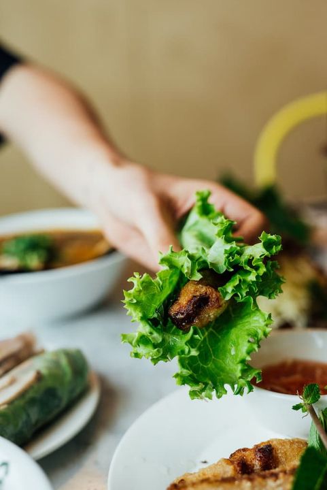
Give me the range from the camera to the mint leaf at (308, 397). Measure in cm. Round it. Depth: 61 cm.
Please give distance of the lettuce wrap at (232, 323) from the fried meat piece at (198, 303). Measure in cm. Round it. Looks like 4 cm.
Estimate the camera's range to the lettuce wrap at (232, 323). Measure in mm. It's roughly 627 mm from the lens.
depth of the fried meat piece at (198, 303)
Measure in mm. It's 605 mm away.
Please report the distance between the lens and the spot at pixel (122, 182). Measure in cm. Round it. I'd say 85 cm.
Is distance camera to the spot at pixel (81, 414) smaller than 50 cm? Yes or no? no
